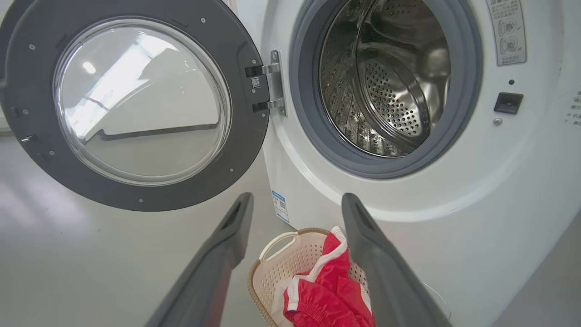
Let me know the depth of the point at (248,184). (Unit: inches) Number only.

42.7

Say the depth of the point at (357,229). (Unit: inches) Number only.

3.3

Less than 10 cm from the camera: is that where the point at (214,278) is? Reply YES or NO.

YES.

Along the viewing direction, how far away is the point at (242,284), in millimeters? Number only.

634

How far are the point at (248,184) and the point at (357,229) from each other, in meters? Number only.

1.027

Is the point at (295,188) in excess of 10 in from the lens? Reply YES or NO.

YES.

